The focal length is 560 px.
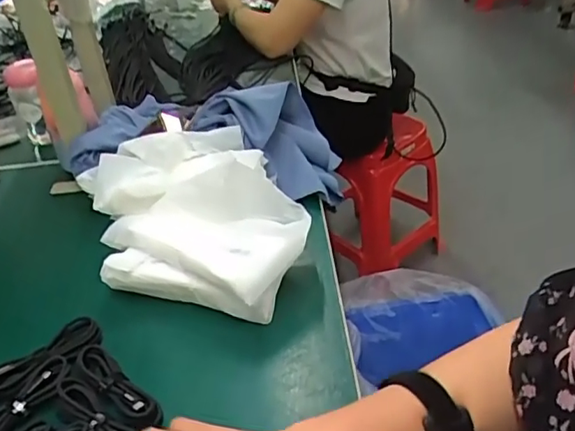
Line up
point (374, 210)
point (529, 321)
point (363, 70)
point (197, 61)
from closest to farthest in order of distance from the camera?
point (529, 321) → point (197, 61) → point (363, 70) → point (374, 210)

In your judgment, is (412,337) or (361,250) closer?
(412,337)

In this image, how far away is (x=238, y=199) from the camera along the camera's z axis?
22.93 inches

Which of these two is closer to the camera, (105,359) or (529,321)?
(529,321)

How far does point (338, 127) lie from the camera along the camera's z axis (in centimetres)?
128.0

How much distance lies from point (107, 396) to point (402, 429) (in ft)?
0.881

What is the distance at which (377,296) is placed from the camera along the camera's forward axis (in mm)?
1295

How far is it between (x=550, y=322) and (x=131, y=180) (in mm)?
469

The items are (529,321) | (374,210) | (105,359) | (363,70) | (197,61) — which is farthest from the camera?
(374,210)

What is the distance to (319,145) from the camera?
0.776m

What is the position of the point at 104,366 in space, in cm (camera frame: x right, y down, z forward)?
(-17.1, 14.1, 52.1)

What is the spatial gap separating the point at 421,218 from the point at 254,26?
909 millimetres

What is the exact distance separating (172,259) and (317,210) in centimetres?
22.0

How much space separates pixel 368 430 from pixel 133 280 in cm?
33.1

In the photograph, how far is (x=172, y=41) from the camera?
1.263 m

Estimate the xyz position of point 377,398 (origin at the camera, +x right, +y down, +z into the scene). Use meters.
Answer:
(0.061, 0.125, 0.382)

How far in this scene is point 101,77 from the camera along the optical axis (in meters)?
0.872

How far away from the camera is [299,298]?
1.968 feet

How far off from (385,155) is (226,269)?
1.021m

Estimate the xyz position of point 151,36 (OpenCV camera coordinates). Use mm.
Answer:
(-307, -404, 1260)

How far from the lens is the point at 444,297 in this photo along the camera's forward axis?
1253 millimetres

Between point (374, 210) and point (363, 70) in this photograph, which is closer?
point (363, 70)

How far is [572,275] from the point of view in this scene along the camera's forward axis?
37.4 cm
